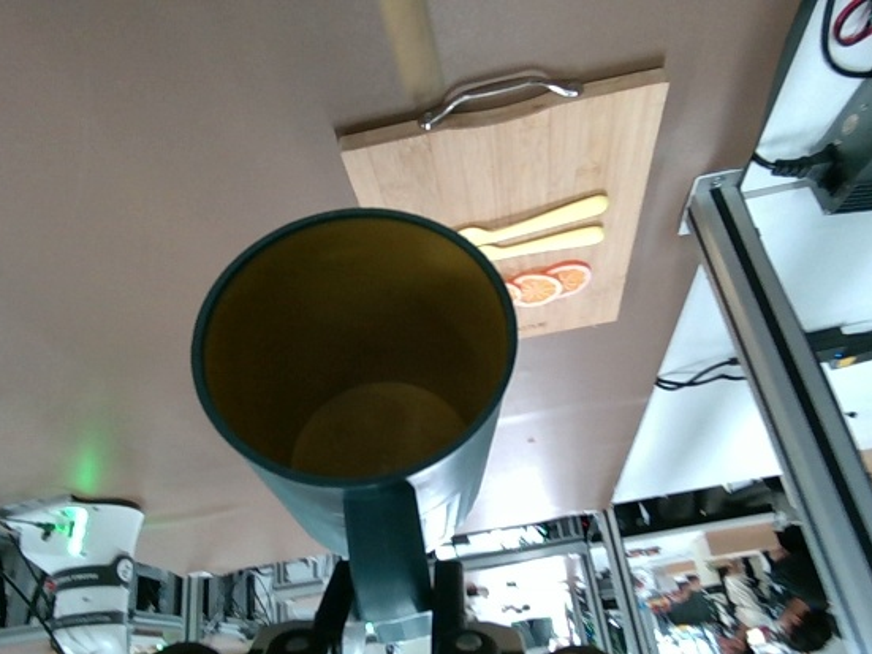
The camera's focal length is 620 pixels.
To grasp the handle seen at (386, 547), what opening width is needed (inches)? That'd be about 0.7 in.
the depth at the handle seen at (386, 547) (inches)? The depth is 5.2 in.
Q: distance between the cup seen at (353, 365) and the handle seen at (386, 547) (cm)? Estimated: 9.6 cm.
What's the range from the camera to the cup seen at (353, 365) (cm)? I'd estimate 21.7 cm.
